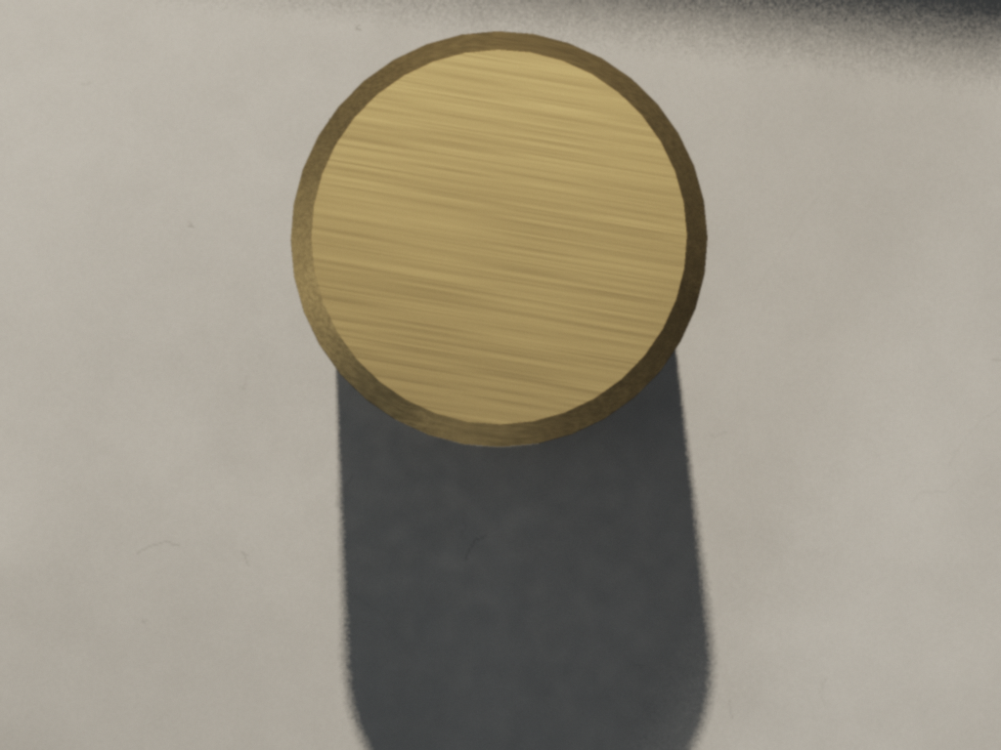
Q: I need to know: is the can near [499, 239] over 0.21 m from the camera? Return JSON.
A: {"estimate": true}
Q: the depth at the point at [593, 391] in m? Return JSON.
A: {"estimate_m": 0.413}
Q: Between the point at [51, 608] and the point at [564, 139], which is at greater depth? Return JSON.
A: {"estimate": "point at [51, 608]"}
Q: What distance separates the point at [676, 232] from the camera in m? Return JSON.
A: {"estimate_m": 0.414}
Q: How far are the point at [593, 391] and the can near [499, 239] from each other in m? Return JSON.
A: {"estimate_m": 0.031}
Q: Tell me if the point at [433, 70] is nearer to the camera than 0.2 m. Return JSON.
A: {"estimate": false}
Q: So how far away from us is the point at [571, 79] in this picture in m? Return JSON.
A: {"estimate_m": 0.414}
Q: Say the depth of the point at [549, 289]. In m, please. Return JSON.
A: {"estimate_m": 0.413}
